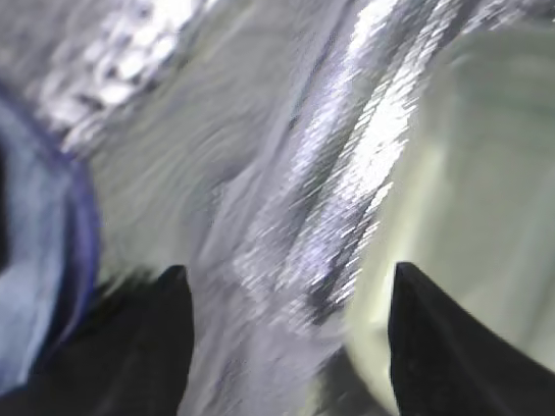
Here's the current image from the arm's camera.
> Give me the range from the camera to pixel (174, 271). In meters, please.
0.114 m.
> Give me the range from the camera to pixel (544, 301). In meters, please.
0.199 m.
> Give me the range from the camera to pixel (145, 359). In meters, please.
0.086 m.
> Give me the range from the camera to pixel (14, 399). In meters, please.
0.070 m.
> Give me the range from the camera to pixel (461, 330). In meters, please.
0.089 m.
